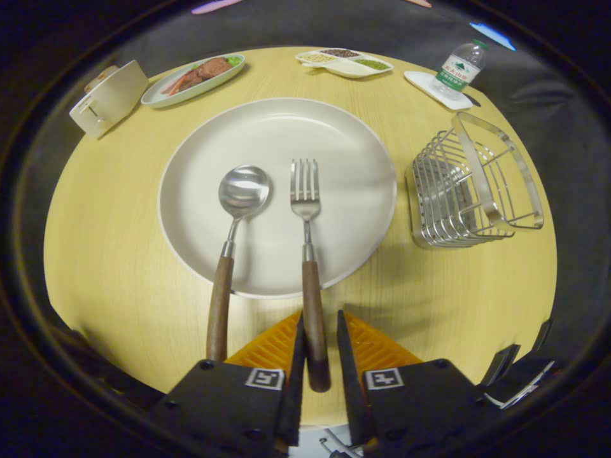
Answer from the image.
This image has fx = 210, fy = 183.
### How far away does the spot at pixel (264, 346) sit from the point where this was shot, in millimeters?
94 millimeters

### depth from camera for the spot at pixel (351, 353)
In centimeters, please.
8.5 centimeters

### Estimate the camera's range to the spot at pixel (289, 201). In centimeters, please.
18.6 centimeters

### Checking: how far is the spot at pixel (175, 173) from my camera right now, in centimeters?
17.5 centimeters

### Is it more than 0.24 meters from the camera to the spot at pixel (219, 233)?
no

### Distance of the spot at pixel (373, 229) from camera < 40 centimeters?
yes

